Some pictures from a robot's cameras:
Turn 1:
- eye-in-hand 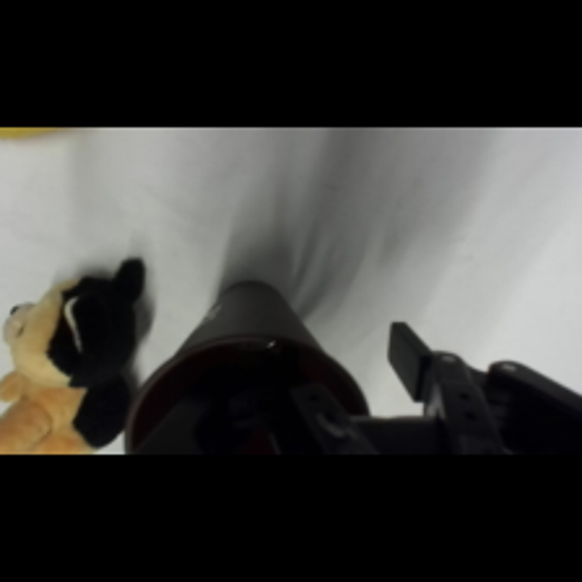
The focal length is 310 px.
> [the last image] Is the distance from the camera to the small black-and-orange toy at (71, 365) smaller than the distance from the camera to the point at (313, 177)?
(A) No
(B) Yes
(B)
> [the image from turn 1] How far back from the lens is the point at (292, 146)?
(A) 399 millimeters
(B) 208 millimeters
(B)
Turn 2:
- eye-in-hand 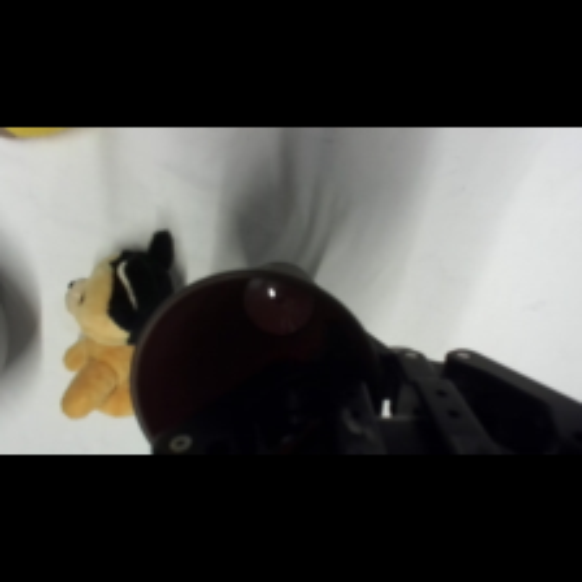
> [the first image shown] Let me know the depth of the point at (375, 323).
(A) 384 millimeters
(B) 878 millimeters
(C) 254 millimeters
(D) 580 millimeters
(C)
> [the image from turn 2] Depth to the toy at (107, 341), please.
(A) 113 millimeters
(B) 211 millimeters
(B)
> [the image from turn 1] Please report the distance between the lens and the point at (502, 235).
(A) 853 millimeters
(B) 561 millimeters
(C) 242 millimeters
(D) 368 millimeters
(C)
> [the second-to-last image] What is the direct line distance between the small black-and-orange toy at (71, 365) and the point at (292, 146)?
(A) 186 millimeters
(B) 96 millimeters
(A)
